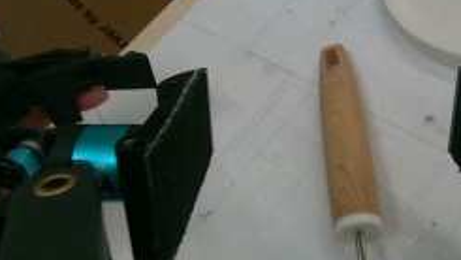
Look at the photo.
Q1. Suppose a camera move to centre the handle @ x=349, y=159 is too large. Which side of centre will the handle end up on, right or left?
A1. left

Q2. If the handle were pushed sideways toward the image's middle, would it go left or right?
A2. left

